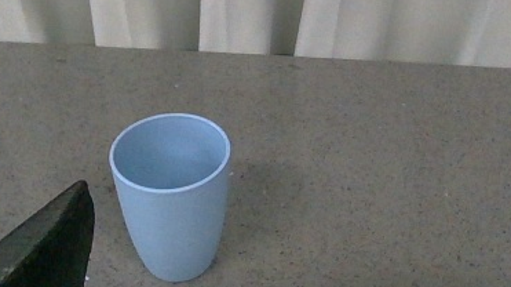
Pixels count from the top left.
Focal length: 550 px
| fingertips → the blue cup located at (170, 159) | 319 millimetres |
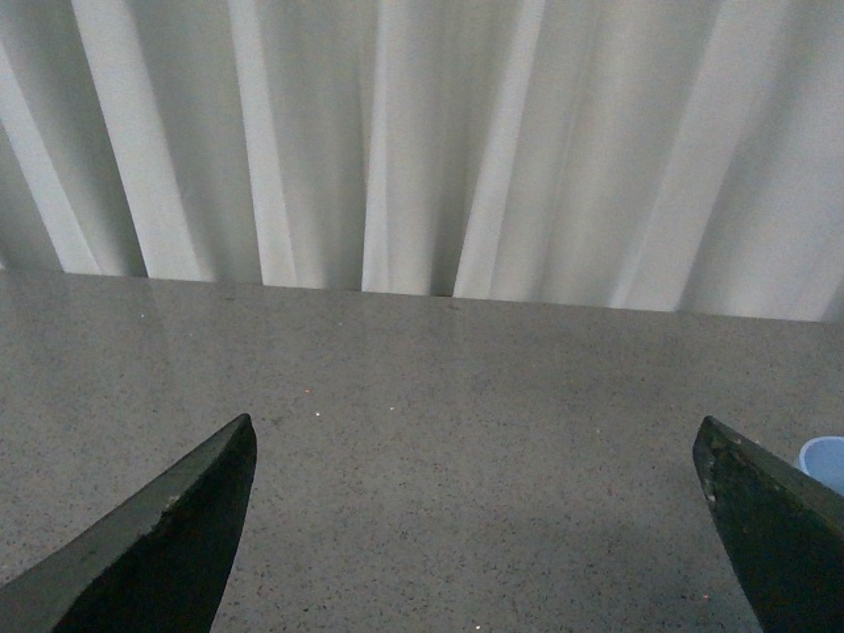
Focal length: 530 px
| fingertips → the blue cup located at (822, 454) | 347 millimetres |
